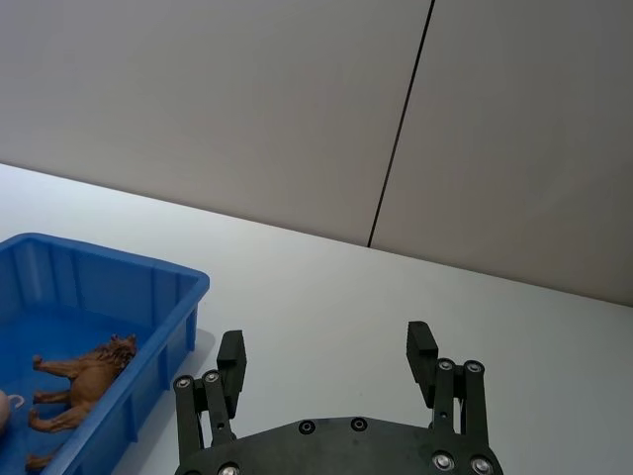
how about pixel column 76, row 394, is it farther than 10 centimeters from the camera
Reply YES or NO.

YES

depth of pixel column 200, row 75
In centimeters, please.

~53 centimeters

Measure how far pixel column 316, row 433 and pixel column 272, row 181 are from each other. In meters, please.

~0.50 meters

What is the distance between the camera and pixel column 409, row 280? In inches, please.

~21 inches

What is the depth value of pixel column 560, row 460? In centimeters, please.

~31 centimeters

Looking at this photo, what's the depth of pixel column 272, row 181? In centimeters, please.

~58 centimeters

